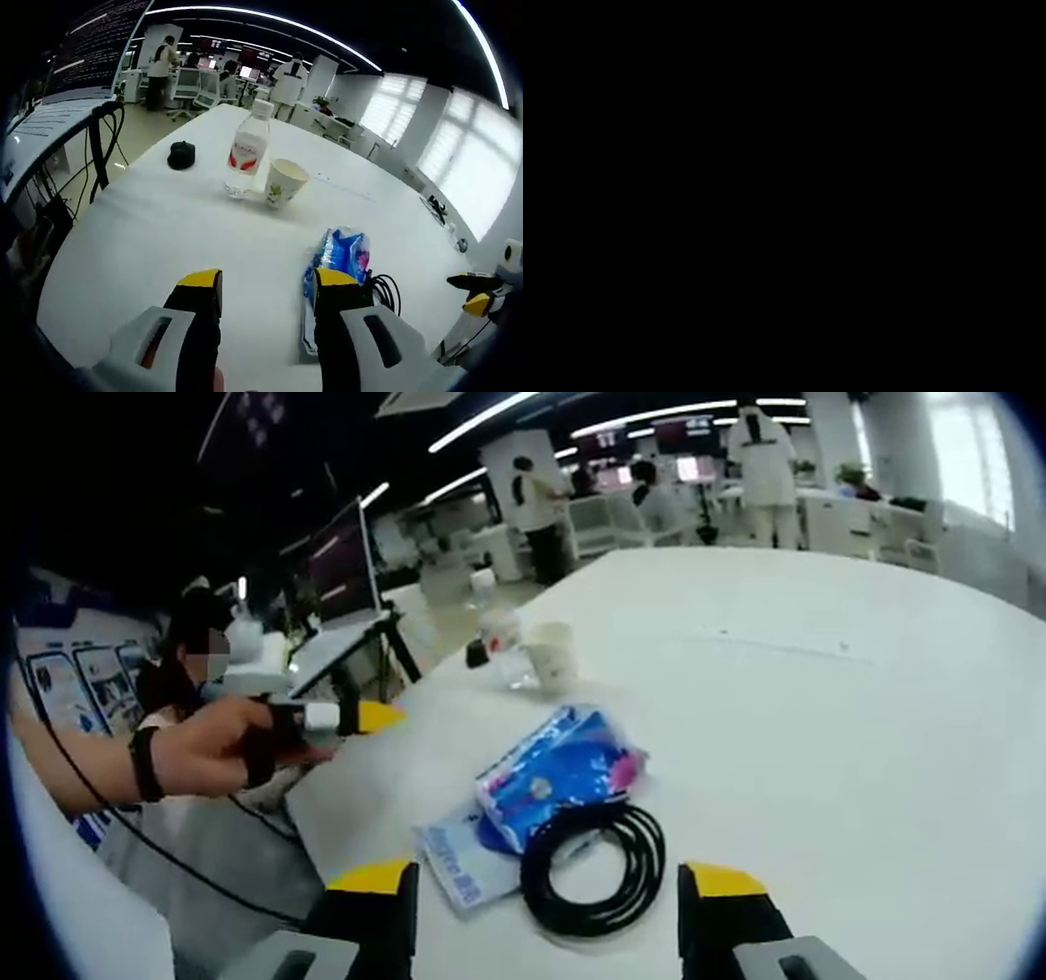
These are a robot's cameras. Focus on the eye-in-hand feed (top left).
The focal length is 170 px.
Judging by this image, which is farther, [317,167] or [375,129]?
[375,129]

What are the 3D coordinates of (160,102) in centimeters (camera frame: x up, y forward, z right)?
(167.6, 235.4, -195.2)

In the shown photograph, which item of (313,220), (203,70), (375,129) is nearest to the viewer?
(313,220)

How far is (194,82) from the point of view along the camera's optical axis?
2.14m

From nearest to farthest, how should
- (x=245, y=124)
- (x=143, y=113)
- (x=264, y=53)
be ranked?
(x=245, y=124), (x=143, y=113), (x=264, y=53)

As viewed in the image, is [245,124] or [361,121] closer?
[245,124]

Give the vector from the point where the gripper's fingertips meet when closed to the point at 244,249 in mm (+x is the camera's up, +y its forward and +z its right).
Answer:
(-29, 117, -31)

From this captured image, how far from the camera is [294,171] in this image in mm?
327

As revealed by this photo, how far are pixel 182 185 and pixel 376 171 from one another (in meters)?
1.09

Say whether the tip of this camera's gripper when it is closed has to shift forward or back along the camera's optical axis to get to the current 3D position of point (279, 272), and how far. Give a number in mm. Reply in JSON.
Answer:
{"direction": "forward", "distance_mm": 106}

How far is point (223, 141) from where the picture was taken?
49.5 cm

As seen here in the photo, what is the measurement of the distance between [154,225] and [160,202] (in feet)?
0.16

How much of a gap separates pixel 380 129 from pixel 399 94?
3.500 feet

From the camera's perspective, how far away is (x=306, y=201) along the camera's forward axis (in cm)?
39.7

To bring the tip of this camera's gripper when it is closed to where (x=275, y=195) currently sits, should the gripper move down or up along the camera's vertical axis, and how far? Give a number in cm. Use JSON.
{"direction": "up", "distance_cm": 4.9}

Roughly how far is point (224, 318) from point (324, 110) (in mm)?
3918

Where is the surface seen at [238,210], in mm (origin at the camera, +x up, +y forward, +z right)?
(-27, 300, -50)

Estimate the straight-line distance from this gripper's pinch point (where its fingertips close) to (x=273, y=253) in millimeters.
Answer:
137

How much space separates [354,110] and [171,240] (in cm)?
574.3

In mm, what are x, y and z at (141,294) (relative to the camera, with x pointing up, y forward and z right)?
(-115, 135, -145)

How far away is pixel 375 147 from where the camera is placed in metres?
2.85

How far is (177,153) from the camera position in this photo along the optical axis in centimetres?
31.6

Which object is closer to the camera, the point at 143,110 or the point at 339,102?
the point at 143,110

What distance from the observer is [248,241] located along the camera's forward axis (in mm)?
255

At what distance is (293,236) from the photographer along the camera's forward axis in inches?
11.59

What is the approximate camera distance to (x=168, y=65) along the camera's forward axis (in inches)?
74.94

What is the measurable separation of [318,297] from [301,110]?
3.29 meters
